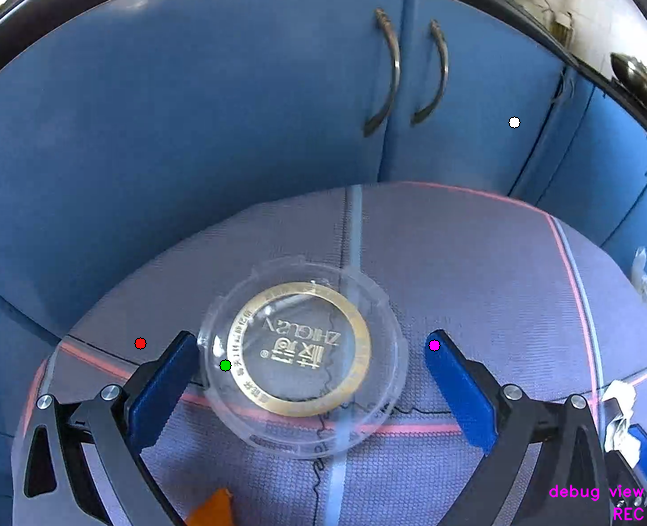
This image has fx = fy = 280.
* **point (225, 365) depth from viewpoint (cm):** 9.8
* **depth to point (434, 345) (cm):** 9.9
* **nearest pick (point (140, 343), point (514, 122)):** point (140, 343)
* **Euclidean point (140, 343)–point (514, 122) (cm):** 62.3
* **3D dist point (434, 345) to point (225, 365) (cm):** 8.3
